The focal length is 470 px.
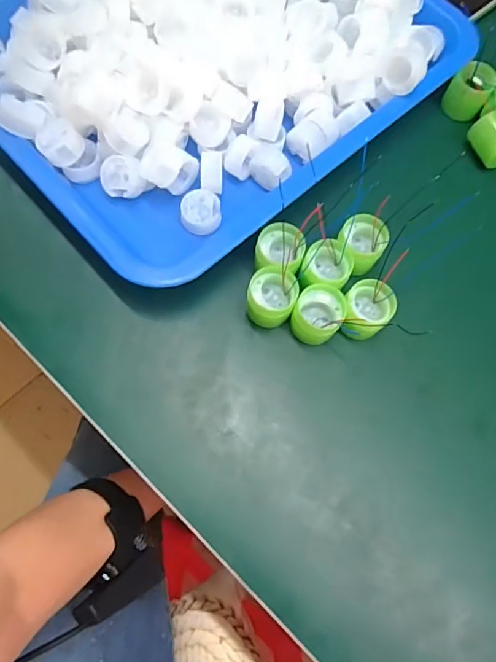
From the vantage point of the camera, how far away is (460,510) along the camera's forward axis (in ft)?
0.899

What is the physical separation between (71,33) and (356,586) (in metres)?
0.383

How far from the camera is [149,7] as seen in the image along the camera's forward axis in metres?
0.318

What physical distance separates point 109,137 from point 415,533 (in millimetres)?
296

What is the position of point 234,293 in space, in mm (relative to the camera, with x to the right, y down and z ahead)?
(-8, -24, 300)

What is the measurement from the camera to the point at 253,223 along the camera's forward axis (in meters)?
0.289

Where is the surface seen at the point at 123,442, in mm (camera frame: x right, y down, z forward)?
(-71, 64, 269)

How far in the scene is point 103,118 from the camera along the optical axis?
0.938ft

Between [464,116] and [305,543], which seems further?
[464,116]

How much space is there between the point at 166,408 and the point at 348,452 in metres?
0.110

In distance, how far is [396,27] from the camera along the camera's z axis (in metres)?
0.339

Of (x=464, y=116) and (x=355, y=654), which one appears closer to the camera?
(x=355, y=654)

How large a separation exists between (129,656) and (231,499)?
22.5 centimetres

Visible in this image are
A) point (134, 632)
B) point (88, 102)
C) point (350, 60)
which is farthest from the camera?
point (134, 632)

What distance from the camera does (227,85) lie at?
31.0 centimetres

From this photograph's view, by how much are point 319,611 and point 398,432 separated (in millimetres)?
107

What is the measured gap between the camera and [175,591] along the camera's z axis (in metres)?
0.478

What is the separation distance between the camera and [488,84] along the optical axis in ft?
1.144

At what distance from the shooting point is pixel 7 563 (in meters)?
0.268

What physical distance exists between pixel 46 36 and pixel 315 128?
0.185 meters

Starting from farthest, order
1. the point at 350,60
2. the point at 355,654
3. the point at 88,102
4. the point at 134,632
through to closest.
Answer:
the point at 134,632 > the point at 350,60 > the point at 88,102 > the point at 355,654

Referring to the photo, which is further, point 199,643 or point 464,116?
point 199,643

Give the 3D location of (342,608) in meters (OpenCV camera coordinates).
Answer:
(0.050, 0.146, 0.247)
